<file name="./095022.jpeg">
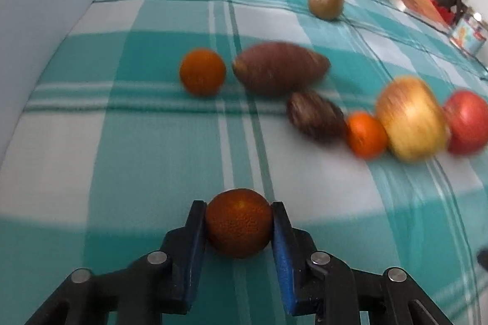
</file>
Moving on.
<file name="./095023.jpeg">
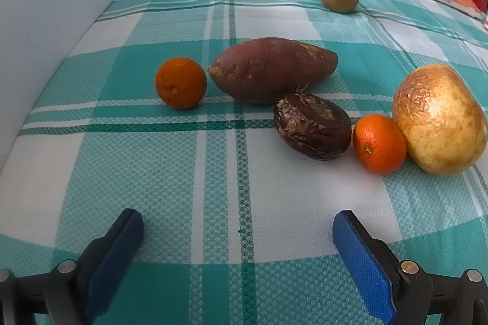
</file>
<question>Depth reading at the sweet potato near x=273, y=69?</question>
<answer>Around 13.9 centimetres</answer>
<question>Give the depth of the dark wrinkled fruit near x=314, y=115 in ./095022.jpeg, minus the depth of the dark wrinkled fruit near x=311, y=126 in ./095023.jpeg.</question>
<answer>3.3 centimetres</answer>
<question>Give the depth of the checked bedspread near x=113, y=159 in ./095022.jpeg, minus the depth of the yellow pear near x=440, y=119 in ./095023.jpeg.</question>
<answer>3.8 centimetres</answer>
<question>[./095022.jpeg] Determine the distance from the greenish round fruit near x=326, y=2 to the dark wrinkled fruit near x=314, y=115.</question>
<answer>Around 21.0 centimetres</answer>
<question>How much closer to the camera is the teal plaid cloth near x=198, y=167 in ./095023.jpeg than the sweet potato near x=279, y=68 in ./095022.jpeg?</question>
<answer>2.9 centimetres</answer>
